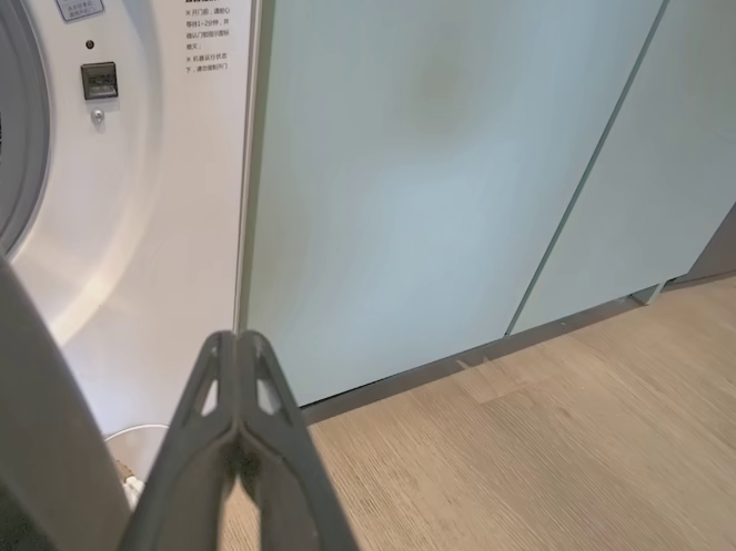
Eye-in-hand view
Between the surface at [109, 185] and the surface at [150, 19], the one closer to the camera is the surface at [150, 19].
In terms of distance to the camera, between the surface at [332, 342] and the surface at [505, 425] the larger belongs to the surface at [505, 425].
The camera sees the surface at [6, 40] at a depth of 10.2 in.
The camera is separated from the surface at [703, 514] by 30.7 in.
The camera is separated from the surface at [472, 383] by 34.8 in.
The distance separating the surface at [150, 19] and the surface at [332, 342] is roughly 15.5 in.
